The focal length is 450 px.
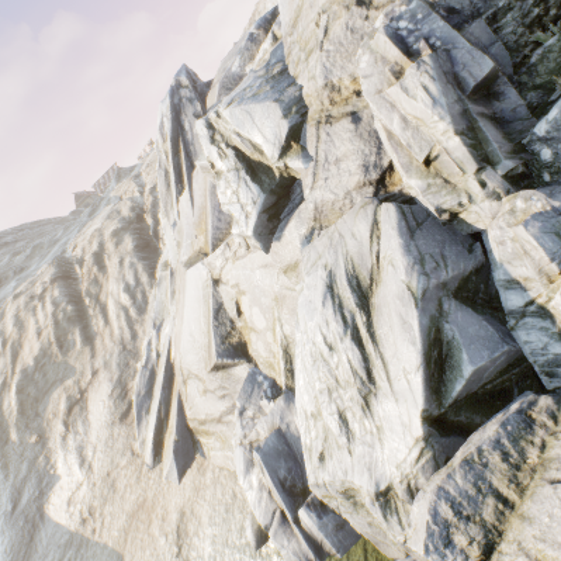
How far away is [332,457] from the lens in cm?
930

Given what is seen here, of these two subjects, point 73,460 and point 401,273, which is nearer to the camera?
point 401,273

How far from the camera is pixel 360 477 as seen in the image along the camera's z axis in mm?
8409

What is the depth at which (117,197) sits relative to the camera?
48.6m

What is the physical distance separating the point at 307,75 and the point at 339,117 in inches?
78.7

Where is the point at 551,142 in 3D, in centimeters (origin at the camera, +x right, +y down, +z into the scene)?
(436, -222, 682)

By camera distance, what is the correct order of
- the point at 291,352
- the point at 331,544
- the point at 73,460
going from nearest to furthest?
the point at 331,544 < the point at 291,352 < the point at 73,460

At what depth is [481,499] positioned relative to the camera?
19.7 feet

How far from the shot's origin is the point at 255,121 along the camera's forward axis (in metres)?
12.8

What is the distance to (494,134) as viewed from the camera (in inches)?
278

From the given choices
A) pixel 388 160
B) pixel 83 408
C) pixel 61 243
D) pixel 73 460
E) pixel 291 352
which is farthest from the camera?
pixel 61 243

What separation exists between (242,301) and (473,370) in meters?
9.15

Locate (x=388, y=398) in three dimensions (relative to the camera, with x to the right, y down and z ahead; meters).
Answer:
(1.91, 2.02, 8.12)

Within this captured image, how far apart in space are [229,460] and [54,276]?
2889 cm

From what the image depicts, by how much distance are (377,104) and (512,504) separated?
6546 mm

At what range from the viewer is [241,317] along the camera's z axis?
15.3 metres

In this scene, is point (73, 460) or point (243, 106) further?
point (73, 460)

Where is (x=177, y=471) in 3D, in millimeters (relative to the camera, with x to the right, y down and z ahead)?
(-3793, 7005, 18011)

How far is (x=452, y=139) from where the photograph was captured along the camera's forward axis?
7171 mm

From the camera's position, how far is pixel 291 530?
1188cm

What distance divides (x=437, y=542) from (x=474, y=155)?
5.53 metres

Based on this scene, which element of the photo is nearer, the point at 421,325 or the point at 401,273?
the point at 421,325

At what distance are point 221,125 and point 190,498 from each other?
12850mm
